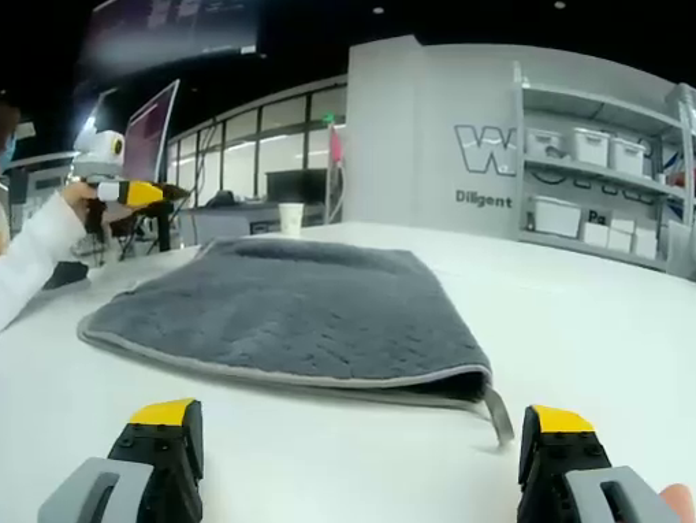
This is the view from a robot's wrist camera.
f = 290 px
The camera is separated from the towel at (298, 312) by 25.3 cm.
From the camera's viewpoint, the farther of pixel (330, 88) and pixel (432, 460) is pixel (330, 88).
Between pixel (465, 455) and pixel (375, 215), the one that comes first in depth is pixel (465, 455).
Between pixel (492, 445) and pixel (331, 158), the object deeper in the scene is pixel (331, 158).
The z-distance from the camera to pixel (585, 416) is 11.3 cm.
